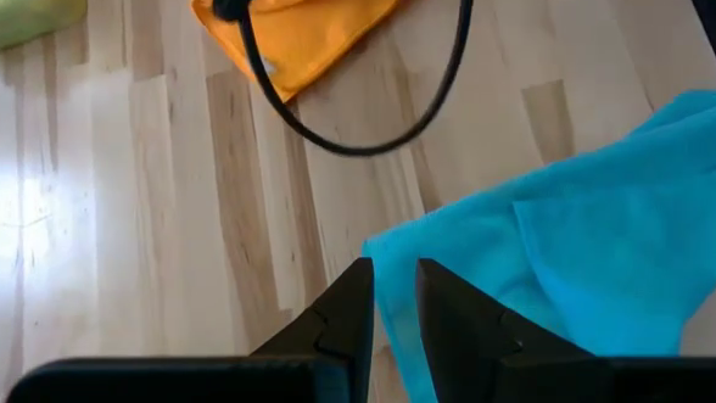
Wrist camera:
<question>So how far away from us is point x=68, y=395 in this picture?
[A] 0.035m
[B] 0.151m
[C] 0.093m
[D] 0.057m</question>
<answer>A</answer>
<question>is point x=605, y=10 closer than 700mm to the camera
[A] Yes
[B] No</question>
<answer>A</answer>
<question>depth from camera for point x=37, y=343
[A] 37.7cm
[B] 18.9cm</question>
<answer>A</answer>
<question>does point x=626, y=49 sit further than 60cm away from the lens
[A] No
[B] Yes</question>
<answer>A</answer>
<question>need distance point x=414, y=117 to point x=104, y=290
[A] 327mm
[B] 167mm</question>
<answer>A</answer>
